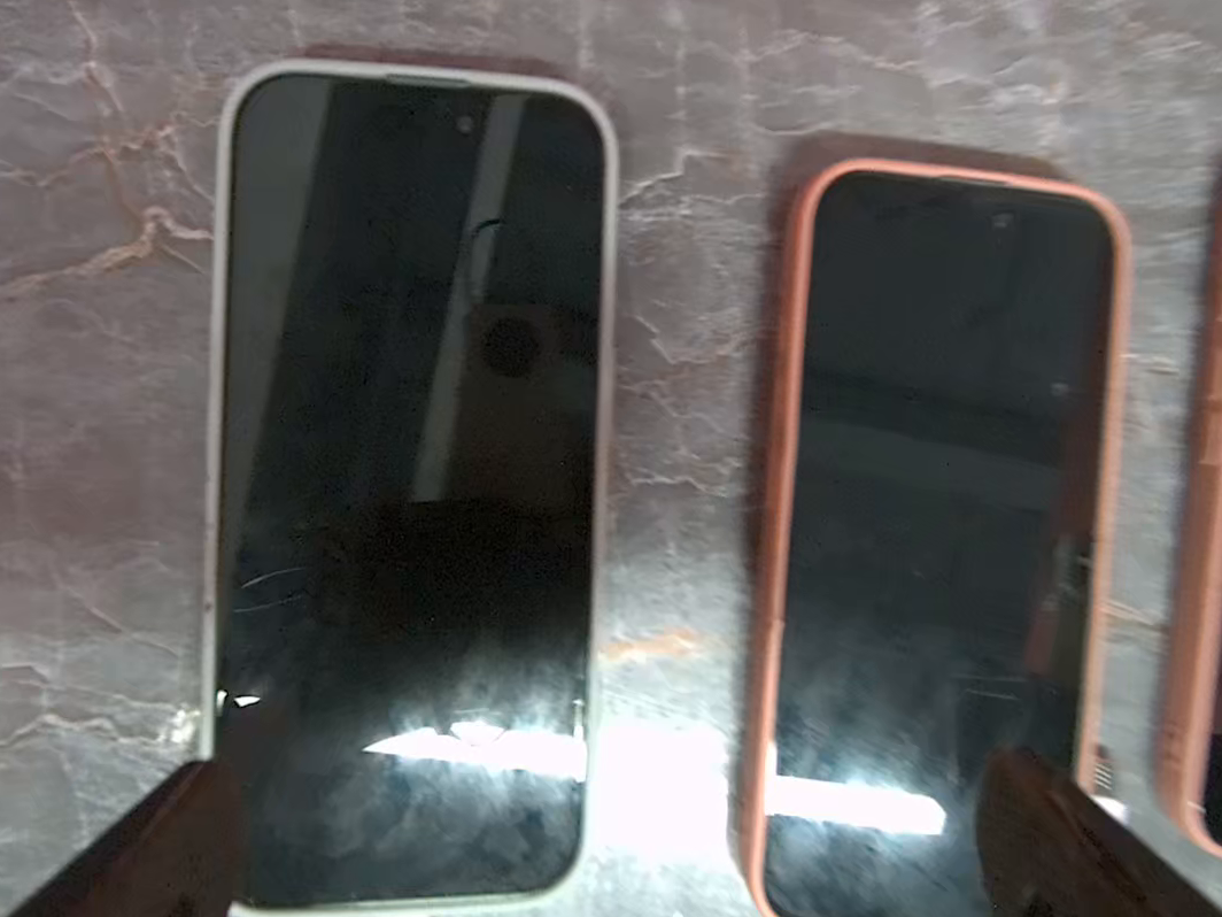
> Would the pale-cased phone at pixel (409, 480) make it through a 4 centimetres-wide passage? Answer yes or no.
no
